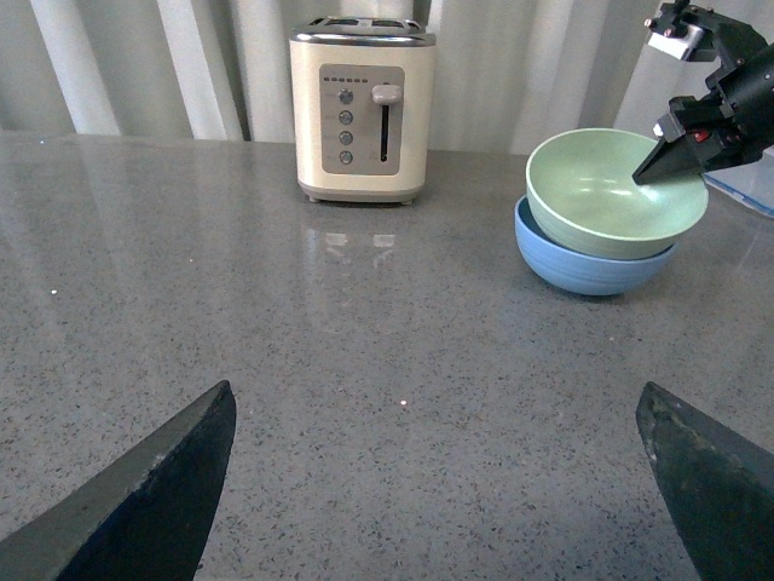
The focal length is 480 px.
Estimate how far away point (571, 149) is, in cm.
43.6
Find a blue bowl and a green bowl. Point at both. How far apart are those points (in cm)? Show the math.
Blue bowl: pixel (578, 272), depth ~ 38.2 cm
Green bowl: pixel (589, 206), depth ~ 45.1 cm
Offset in the image plane ~ 7.6 cm
Depth offset = 45.1 - 38.2 = 6.9 cm
Distance = sqrt(offset in the image plane**2 + depth offset**2) = sqrt(7.6**2 + 6.9**2) = 10.3 cm
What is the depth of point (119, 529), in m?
0.06
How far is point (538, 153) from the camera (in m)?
0.41
